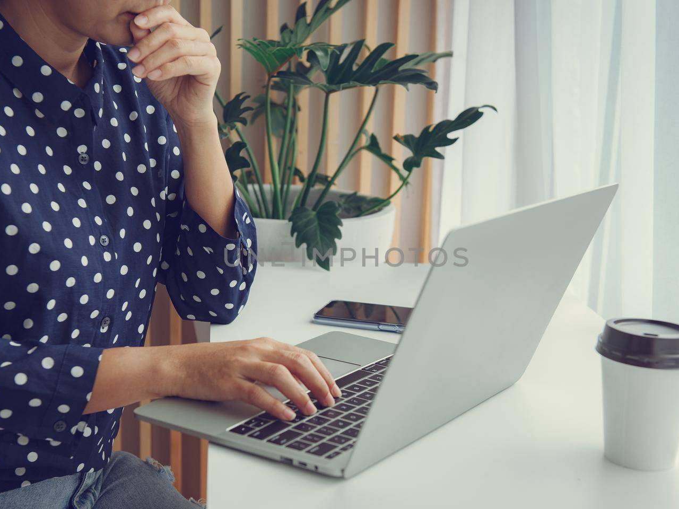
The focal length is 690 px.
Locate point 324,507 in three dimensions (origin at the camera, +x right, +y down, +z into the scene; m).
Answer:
(-0.01, 0.19, 0.51)

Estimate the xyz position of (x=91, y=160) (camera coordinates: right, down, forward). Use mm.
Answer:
(-302, -114, 841)

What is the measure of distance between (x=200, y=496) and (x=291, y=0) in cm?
135

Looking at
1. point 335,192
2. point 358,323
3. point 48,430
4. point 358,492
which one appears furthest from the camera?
point 335,192

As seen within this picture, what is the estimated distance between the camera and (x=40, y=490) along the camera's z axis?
2.56ft

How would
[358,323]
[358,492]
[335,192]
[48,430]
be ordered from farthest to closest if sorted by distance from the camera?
[335,192]
[358,323]
[48,430]
[358,492]

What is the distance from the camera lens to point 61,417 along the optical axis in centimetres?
67

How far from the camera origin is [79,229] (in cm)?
79

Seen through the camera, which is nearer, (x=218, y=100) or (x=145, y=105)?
(x=145, y=105)

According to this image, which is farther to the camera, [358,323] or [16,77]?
[358,323]

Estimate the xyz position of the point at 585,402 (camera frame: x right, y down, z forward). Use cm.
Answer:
(25, 15, 71)

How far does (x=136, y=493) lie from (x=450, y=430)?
44cm

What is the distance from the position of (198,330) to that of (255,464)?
0.80 metres

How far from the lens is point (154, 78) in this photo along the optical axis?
32.1 inches

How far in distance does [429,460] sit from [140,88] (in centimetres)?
67

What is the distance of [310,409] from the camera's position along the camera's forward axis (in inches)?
24.6

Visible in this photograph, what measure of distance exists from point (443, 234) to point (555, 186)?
0.49 metres

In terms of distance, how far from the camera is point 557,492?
21.1 inches

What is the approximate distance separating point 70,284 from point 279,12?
1.25 m

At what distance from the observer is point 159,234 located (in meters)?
0.96

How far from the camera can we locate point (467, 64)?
179 cm

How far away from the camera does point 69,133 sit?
0.82m

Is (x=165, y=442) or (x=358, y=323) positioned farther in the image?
(x=165, y=442)
